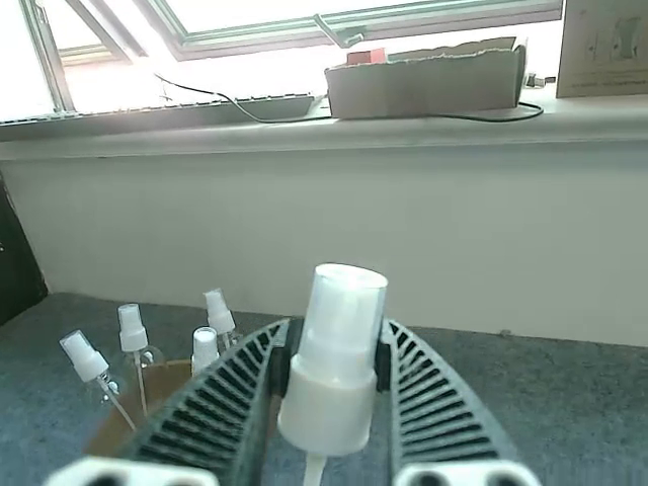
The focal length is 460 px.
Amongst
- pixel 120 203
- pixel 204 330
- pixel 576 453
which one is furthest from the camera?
pixel 120 203

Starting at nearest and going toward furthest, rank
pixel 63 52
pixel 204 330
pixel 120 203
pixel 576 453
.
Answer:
pixel 204 330 < pixel 576 453 < pixel 120 203 < pixel 63 52

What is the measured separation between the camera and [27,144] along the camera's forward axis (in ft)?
2.011

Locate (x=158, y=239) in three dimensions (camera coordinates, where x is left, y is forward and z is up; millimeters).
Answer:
(250, 647, 6)

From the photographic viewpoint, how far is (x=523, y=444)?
1.326 ft

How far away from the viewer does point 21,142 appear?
0.616 metres

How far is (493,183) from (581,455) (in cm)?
25.7

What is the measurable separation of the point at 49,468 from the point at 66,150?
378 millimetres

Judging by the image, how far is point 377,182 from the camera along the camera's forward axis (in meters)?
0.504

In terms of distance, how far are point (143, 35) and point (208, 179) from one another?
40.6 cm

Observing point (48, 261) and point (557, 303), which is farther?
point (48, 261)

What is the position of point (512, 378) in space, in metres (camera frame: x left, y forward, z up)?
(-0.183, 0.475, -0.139)

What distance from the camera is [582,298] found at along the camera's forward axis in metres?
0.491

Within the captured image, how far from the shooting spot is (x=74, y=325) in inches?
26.30

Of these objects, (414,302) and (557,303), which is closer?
(557,303)

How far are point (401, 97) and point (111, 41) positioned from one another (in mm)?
592

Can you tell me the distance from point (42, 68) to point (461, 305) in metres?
0.699

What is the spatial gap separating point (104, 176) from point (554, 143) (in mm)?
556

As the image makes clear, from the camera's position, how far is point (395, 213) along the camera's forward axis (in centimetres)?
51.4

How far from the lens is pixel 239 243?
0.604 meters

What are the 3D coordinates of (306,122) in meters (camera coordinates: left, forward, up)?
(0.031, 0.478, 0.127)

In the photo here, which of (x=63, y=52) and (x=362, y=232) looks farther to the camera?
(x=63, y=52)

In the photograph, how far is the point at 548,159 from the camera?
439mm
